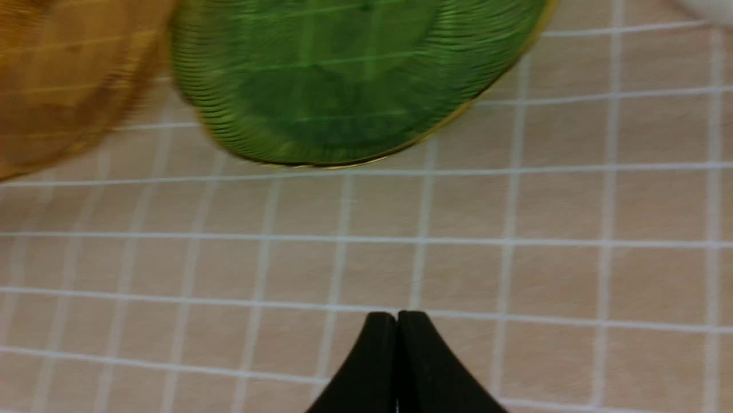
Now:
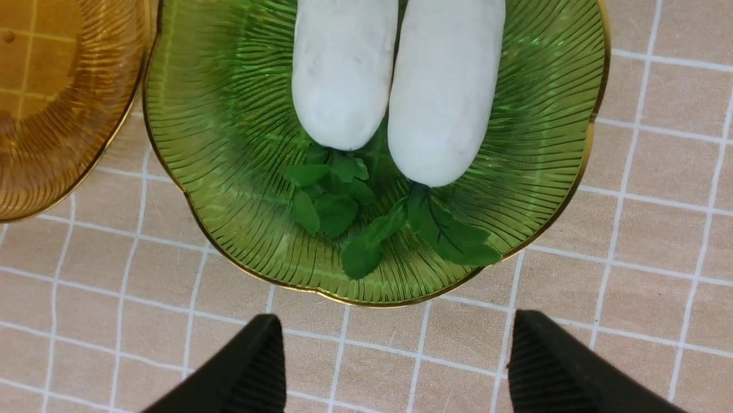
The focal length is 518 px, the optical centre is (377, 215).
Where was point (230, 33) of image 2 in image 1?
out of view
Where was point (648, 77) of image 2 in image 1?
out of view
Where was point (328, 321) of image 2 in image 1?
[234, 252]
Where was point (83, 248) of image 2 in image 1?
out of view
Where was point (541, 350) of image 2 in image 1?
on the gripper
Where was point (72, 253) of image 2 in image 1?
out of view
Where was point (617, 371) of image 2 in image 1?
on the gripper
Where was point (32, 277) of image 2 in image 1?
out of view
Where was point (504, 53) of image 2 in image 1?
out of view
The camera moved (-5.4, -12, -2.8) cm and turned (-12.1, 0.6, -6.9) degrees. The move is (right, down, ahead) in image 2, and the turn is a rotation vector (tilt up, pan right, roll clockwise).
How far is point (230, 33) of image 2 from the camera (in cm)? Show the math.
In image 1: out of view, so can't triangulate
Estimated depth ~ 32.5 cm
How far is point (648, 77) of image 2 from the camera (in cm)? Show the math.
In image 1: out of view, so can't triangulate
Estimated depth ~ 30.5 cm
